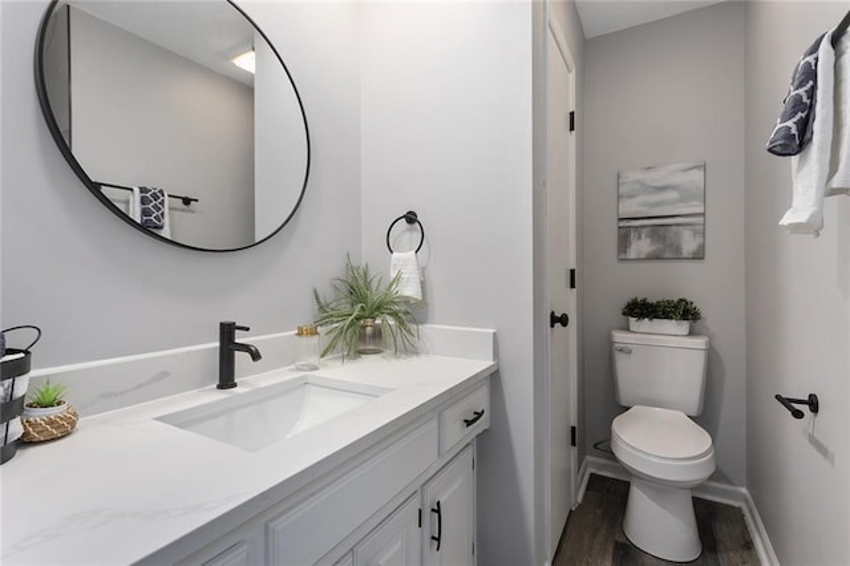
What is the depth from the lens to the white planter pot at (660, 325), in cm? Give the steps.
Edges: (628, 324), (690, 328)
Physical size across the line of sight ~ 32.3 cm
Size in pixels = sqrt((690 - 628)**2 + (328 - 324)**2) = 62 px
Focal length ~ 410 px
Depth = focal length * physical size / size in pixels = 410 * 32.3 / 62 = 213.6 cm
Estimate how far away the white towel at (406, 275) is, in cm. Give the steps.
Edges: (412, 250), (415, 300)
Physical size across the line of sight ~ 18.2 cm
Size in pixels = sqrt((415 - 412)**2 + (300 - 250)**2) = 50 px
Depth = focal length * physical size / size in pixels = 410 * 18.2 / 50 = 149.2 cm
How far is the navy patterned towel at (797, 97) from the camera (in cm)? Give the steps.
Edges: (826, 33), (781, 156)
Physical size across the line of sight ~ 27.6 cm
Size in pixels = sqrt((826 - 781)**2 + (156 - 33)**2) = 131 px
Depth = focal length * physical size / size in pixels = 410 * 27.6 / 131 = 86.4 cm
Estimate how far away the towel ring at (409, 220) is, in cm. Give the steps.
Edges: (415, 212), (415, 253)
Physical size across the line of sight ~ 15.7 cm
Size in pixels = 253 - 212 = 41 px
Depth = focal length * physical size / size in pixels = 410 * 15.7 / 41 = 157.0 cm
